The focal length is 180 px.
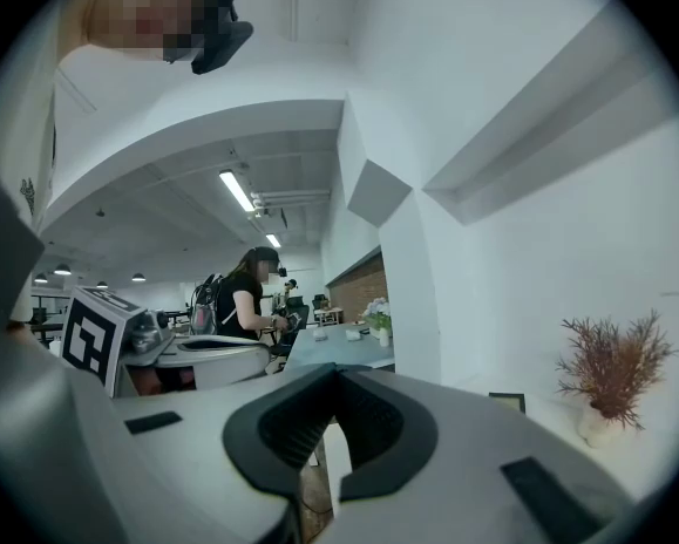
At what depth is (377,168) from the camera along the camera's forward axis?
593mm

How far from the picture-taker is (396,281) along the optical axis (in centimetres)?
80.2

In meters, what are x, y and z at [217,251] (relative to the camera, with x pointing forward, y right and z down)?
(4.078, -3.192, -0.555)

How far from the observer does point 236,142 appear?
1716 millimetres

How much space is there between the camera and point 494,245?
462 mm

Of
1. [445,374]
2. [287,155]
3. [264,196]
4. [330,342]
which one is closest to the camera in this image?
[445,374]

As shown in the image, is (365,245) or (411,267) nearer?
(411,267)

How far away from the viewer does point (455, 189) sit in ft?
1.885

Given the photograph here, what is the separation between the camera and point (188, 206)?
2.677m

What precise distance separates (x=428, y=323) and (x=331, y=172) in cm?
265.6

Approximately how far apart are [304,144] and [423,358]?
2523 millimetres

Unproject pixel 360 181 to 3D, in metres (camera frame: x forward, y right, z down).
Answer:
(0.704, 0.090, -0.387)

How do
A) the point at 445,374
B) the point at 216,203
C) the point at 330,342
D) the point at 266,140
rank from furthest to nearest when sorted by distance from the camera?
the point at 216,203 > the point at 266,140 > the point at 330,342 > the point at 445,374

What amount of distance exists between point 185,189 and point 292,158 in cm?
190.9

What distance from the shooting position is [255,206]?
2760 mm

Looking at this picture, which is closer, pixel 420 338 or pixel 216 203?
pixel 420 338

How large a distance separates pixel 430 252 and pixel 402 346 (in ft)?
1.568

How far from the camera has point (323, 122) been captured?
858mm

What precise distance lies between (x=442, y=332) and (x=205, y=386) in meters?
0.612

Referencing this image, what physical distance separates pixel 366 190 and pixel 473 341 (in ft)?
2.429

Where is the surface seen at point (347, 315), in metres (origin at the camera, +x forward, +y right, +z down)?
(3.017, 0.145, 0.767)

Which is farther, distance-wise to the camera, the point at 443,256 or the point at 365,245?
the point at 365,245

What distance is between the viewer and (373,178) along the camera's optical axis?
653mm
